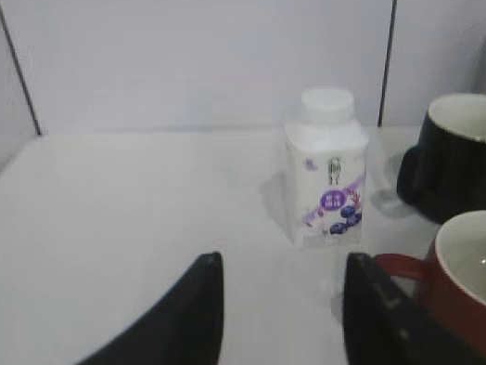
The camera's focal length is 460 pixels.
[request] What depth does the camera see the bottle located at (326, 137) at in m?
[reply] 0.319
[request] To center the gripper on the bottle located at (326, 137), go left or right?
[reply] right
